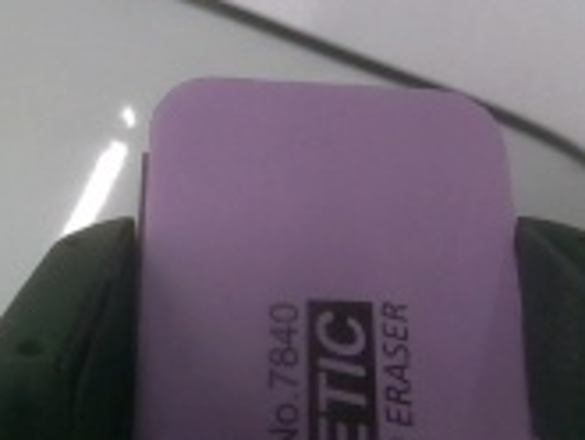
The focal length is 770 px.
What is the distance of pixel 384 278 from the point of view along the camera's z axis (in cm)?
9.0

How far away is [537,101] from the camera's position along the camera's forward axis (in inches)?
8.66

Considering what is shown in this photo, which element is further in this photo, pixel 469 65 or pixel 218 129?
pixel 469 65

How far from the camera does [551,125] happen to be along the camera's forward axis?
21.2 centimetres

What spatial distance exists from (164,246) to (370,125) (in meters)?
0.030

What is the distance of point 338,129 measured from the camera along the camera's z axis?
96 millimetres

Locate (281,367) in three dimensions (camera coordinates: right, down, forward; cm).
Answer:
(-0.1, 1.6, 8.6)

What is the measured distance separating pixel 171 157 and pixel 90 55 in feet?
0.171

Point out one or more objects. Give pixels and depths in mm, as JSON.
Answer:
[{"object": "purple rectangular whiteboard eraser", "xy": [331, 374], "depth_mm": 86}]

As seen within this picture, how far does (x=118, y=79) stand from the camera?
0.135 meters

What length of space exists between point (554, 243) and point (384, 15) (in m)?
0.217

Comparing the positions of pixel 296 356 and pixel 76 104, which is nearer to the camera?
pixel 296 356

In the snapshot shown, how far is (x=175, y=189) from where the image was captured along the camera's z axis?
0.092m

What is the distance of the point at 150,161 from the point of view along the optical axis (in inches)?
3.68

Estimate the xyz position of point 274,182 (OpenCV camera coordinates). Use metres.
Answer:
(-0.002, -0.004, 0.093)

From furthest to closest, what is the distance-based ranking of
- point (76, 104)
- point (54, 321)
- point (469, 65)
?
point (469, 65) > point (76, 104) > point (54, 321)

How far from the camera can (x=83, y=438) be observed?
0.070 metres
